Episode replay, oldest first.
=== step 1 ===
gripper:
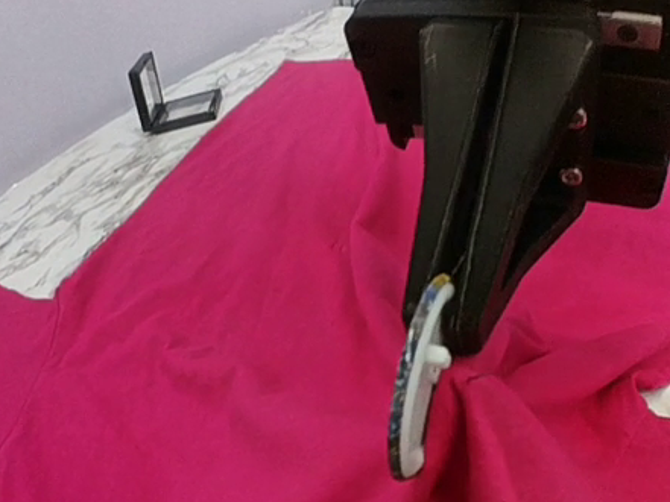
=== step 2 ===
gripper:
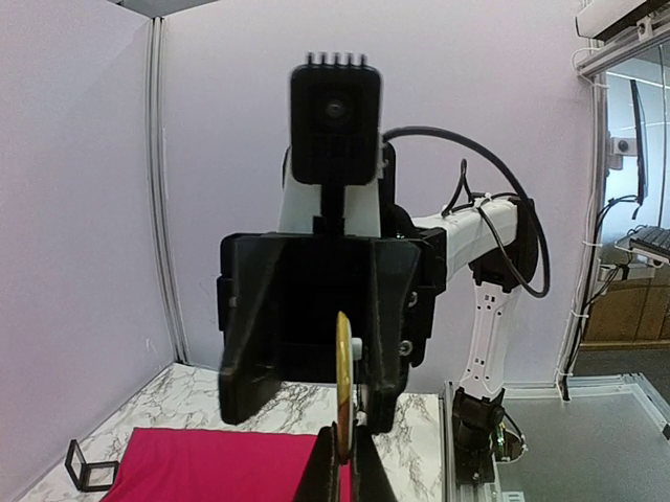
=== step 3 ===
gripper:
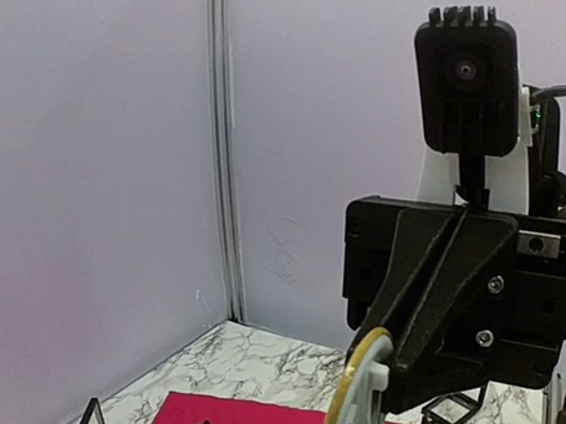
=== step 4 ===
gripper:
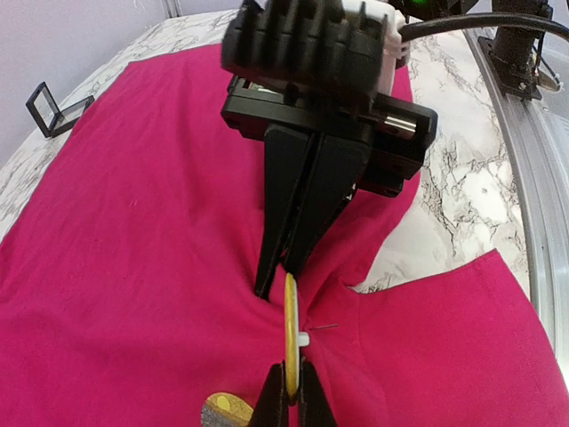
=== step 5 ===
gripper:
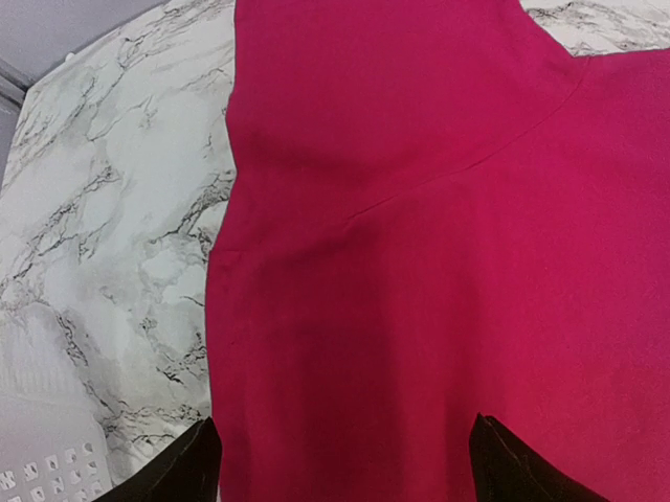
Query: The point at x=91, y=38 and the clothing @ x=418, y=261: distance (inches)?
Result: The point at x=91, y=38 and the clothing @ x=418, y=261 are 14.2 inches apart.
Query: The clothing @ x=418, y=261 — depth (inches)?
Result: Measured from the camera, the clothing @ x=418, y=261 is 5.3 inches away.
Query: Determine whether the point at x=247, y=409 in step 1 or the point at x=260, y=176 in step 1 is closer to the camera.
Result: For the point at x=247, y=409 in step 1 versus the point at x=260, y=176 in step 1, closer to the camera is the point at x=247, y=409 in step 1.
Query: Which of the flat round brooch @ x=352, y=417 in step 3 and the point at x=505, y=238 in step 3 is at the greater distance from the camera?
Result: Of the pair the flat round brooch @ x=352, y=417 in step 3 and the point at x=505, y=238 in step 3, the one farther out is the point at x=505, y=238 in step 3.
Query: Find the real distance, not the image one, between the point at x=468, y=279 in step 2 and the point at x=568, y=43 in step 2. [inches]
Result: The straight-line distance between the point at x=468, y=279 in step 2 and the point at x=568, y=43 in step 2 is 22.0 inches.
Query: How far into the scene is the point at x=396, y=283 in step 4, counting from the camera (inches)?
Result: The point at x=396, y=283 in step 4 appears at a camera distance of 7.2 inches.
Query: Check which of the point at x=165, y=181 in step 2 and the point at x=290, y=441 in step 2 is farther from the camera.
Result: Of the point at x=165, y=181 in step 2 and the point at x=290, y=441 in step 2, the more distant from the viewpoint is the point at x=165, y=181 in step 2.
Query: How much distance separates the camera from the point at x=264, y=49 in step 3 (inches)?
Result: Along the camera's viewing axis, the point at x=264, y=49 in step 3 is 32.3 inches out.
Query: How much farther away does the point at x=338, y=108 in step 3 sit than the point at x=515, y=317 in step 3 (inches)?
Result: The camera's distance to the point at x=338, y=108 in step 3 is greater than its distance to the point at x=515, y=317 in step 3 by 24.4 inches.
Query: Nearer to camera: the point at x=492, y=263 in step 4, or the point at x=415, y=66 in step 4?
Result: Measured from the camera, the closer of the point at x=492, y=263 in step 4 and the point at x=415, y=66 in step 4 is the point at x=492, y=263 in step 4.
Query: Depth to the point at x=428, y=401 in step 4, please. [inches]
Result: The z-distance from the camera to the point at x=428, y=401 in step 4 is 5.4 inches.
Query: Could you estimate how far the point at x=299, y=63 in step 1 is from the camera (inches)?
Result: The point at x=299, y=63 in step 1 sits 23.4 inches from the camera.
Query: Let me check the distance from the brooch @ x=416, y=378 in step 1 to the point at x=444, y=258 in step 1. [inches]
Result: The brooch @ x=416, y=378 in step 1 and the point at x=444, y=258 in step 1 are 1.1 inches apart.
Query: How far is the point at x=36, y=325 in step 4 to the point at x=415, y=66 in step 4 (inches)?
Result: The estimated distance from the point at x=415, y=66 in step 4 to the point at x=36, y=325 in step 4 is 20.0 inches.
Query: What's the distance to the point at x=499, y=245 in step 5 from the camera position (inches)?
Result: Along the camera's viewing axis, the point at x=499, y=245 in step 5 is 5.2 inches out.
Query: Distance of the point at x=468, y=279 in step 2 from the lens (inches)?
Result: The distance between the lens and the point at x=468, y=279 in step 2 is 28.4 inches.
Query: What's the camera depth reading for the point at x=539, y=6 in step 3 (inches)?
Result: The point at x=539, y=6 in step 3 has a depth from the camera of 20.5 inches.
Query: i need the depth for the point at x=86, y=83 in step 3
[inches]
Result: Along the camera's viewing axis, the point at x=86, y=83 in step 3 is 24.9 inches out.
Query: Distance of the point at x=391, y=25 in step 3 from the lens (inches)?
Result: From the lens, the point at x=391, y=25 in step 3 is about 26.3 inches away.
